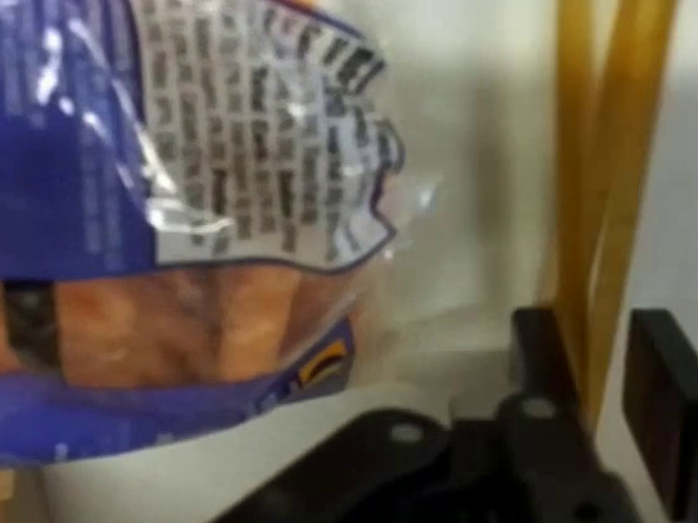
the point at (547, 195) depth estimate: 16.0 cm.
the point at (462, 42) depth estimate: 14.1 cm.
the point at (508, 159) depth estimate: 15.4 cm.
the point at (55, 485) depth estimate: 17.6 cm.
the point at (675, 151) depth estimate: 15.9 cm.
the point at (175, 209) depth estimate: 11.2 cm.
